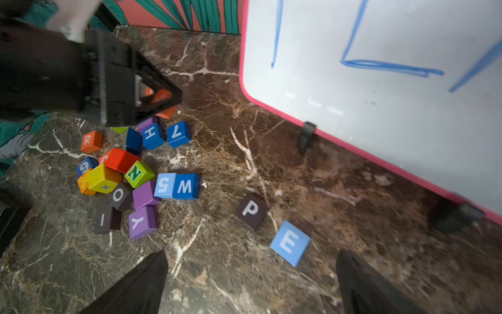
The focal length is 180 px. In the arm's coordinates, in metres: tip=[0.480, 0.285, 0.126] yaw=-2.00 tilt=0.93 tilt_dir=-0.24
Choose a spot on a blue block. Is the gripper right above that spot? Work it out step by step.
Blue block: pixel (290, 243)
Going straight down, the gripper lands at: (274, 257)
Offset right in the image ≈ 0.019 m
Offset up in the image ≈ 0.012 m
Image right, in the arm's axes = (cos(yaw), sin(yaw)) = (cos(-2.00), sin(-2.00)) = (-0.416, -0.909)
Image up, in the arm's axes = (-sin(yaw), cos(yaw)) = (0.909, -0.416)
Move = offset right × image right + offset up × image up = 0.019 × (-0.416, -0.909) + 0.012 × (0.909, -0.416) = (0.003, -0.022) m
New position = tip + move = (0.480, 0.285) + (0.003, -0.022) = (0.483, 0.263) m
Length of the move = √(0.003² + (-0.022)²) = 0.022 m
Lined up (within 0.02 m)? 0.022 ≥ 0.02, so no
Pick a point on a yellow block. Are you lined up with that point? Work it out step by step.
Yellow block: pixel (105, 178)
Going straight down, the gripper lands at: (274, 257)
Offset right in the image ≈ -0.236 m
Offset up in the image ≈ 0.093 m
Image right, in the arm's axes = (cos(yaw), sin(yaw)) = (cos(-2.00), sin(-2.00)) = (-0.416, -0.909)
Image up, in the arm's axes = (-sin(yaw), cos(yaw)) = (0.909, -0.416)
Move = offset right × image right + offset up × image up = -0.236 × (-0.416, -0.909) + 0.093 × (0.909, -0.416) = (0.183, 0.176) m
New position = tip + move = (0.480, 0.285) + (0.183, 0.176) = (0.663, 0.461) m
Length of the move = √(0.183² + 0.176²) = 0.254 m
Lined up (within 0.02 m)? 0.254 ≥ 0.02, so no
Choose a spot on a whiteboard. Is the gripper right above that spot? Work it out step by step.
Whiteboard: pixel (387, 71)
Going straight down, the gripper lands at: (274, 257)
Offset right in the image ≈ 0.108 m
Offset up in the image ≈ 0.124 m
Image right, in the arm's axes = (cos(yaw), sin(yaw)) = (cos(-2.00), sin(-2.00)) = (-0.416, -0.909)
Image up, in the arm's axes = (-sin(yaw), cos(yaw)) = (0.909, -0.416)
Move = offset right × image right + offset up × image up = 0.108 × (-0.416, -0.909) + 0.124 × (0.909, -0.416) = (0.068, -0.150) m
New position = tip + move = (0.480, 0.285) + (0.068, -0.150) = (0.548, 0.135) m
Length of the move = √(0.068² + (-0.150)²) = 0.165 m
Lined up (within 0.02 m)? 0.165 ≥ 0.02, so no
